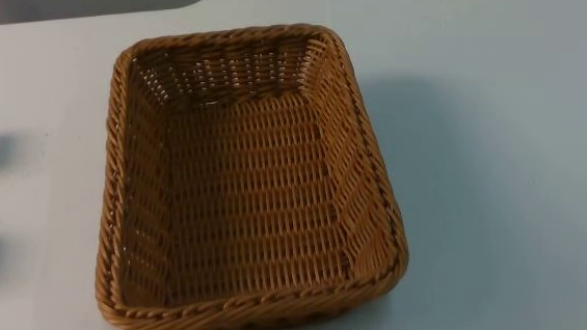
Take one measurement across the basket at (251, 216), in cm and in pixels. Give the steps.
Real size ≈ 19.8 cm
Opposite edges: (104, 196), (383, 167)
Apparent size = √((383 − 104)² + (196 − 167)²) = 281 px
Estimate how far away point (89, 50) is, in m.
0.673
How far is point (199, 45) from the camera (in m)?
0.556
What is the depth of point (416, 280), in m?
0.469
